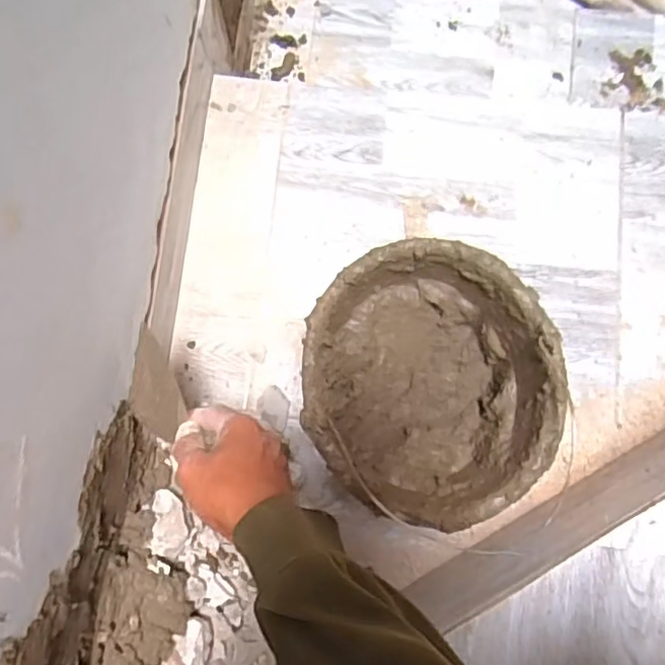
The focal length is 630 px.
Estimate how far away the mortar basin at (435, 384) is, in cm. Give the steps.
Endpoints: (435, 237), (435, 530)
Actual size ≈ 27.8 cm
Apparent size = 530 - 237 = 293 px
Distance from the camera = focal length · actual size / apparent size = 630 · 27.8 / 293 = 59.8 cm
